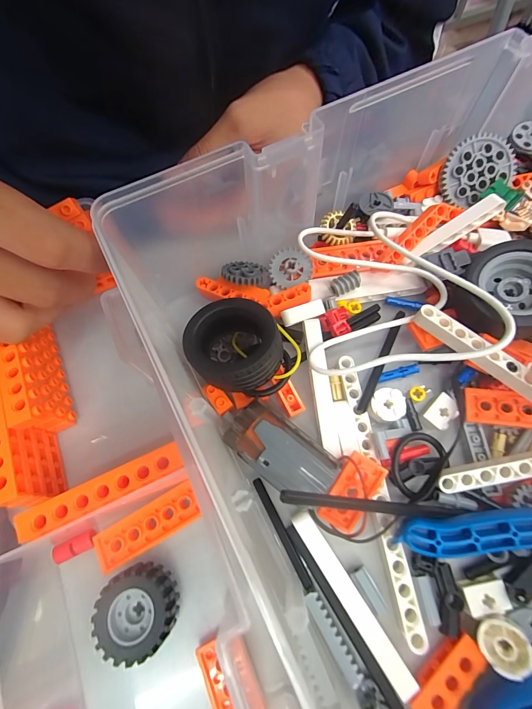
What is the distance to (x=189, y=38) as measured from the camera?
0.183 meters

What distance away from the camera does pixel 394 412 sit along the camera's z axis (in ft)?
0.480

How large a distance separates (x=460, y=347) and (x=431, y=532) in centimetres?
7.6

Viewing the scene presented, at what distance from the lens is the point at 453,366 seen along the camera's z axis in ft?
0.516

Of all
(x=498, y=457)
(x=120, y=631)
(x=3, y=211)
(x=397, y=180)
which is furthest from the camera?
(x=397, y=180)

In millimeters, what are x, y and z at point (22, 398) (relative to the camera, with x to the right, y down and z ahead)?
(-104, 19, 137)

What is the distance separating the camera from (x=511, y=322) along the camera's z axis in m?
0.126

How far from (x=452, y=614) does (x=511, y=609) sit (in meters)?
0.022

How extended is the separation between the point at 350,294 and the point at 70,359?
0.515ft

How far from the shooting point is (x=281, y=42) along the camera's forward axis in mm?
210

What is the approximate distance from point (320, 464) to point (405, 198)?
0.161 m

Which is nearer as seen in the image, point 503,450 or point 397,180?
point 503,450

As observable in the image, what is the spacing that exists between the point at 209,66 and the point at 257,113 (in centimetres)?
4.5

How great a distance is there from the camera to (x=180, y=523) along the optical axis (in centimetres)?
13.9

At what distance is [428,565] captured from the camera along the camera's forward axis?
0.130 metres

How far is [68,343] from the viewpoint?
0.592ft

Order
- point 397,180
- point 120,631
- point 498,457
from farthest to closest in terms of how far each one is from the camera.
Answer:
point 397,180 > point 498,457 > point 120,631

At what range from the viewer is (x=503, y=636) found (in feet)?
0.382

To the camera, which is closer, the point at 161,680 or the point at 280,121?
the point at 161,680

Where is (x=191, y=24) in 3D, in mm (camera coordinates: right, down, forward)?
(-41, -183, 177)

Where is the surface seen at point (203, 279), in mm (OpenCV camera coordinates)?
(-35, -42, 181)

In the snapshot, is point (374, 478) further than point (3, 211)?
Yes

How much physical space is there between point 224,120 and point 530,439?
236 millimetres
